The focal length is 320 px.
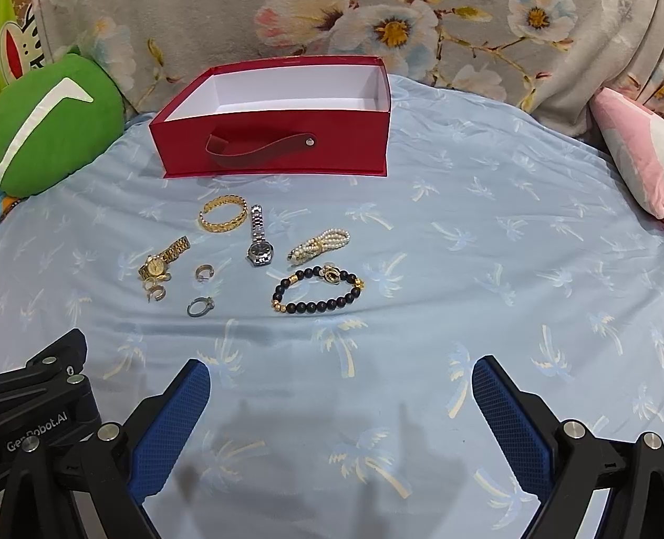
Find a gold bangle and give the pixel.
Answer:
[221, 212]

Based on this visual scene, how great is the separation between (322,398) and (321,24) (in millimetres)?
615

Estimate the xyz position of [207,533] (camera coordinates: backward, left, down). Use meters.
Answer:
(-0.139, 0.078, 0.160)

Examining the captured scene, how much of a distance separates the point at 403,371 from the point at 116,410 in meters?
0.220

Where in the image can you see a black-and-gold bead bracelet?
(319, 289)

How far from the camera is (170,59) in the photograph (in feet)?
1.656

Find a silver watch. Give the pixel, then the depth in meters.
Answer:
(256,237), 0.324 meters

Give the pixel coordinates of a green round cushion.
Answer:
(49, 127)

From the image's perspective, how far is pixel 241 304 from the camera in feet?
0.872

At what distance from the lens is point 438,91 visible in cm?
53.0

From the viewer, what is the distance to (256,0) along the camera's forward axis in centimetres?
43.2

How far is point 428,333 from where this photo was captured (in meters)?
0.245

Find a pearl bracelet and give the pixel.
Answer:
(319, 243)

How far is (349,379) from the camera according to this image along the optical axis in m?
0.218

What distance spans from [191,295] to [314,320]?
11.4cm

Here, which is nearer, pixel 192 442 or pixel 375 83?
pixel 192 442

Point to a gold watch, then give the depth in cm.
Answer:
(163,257), 29.8 cm

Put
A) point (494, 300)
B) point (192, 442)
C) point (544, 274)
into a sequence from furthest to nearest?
point (544, 274), point (494, 300), point (192, 442)

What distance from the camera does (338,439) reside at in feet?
0.619

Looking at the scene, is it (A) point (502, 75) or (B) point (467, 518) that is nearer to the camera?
(B) point (467, 518)

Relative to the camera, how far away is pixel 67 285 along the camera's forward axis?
27.7cm

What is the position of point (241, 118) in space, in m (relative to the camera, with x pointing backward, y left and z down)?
(-0.361, 0.113, -0.185)

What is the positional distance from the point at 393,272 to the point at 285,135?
221mm
